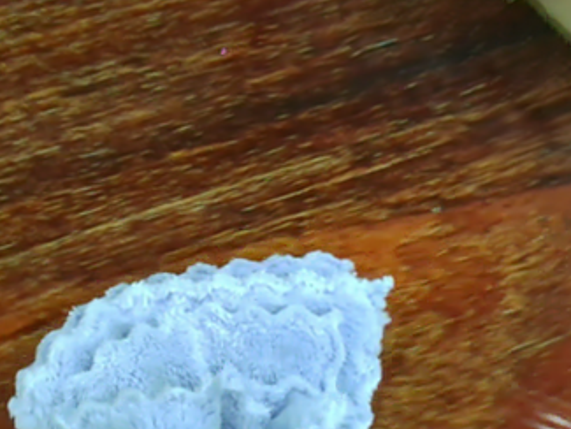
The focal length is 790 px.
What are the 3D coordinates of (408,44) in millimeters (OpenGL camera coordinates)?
(44, 61, -300)

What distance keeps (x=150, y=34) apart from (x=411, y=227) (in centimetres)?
11.8

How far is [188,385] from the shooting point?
0.181 metres

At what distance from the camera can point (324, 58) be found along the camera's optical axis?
0.969ft

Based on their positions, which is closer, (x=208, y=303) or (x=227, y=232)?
(x=208, y=303)

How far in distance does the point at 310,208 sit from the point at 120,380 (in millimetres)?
126

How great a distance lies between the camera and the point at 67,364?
192 millimetres

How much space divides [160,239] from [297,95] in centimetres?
7.2

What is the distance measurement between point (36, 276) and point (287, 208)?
94 millimetres

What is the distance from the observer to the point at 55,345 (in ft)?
0.645

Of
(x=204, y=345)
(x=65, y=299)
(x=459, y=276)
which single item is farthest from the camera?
(x=459, y=276)

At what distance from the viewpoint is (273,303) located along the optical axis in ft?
0.668

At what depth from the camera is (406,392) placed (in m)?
0.294

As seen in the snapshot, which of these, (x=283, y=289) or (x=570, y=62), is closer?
(x=283, y=289)

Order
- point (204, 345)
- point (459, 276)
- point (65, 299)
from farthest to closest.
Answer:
point (459, 276)
point (65, 299)
point (204, 345)

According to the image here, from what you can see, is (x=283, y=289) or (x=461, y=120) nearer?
(x=283, y=289)

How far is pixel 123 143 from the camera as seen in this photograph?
0.929 feet

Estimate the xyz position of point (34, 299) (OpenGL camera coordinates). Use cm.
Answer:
(-9.0, -3.0, -27.5)

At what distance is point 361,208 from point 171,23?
0.096m

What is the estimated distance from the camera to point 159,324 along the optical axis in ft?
0.636

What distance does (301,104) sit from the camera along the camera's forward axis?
0.293 metres

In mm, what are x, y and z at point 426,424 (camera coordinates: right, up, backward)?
(51, -77, -295)

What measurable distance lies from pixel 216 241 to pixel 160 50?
0.072 m
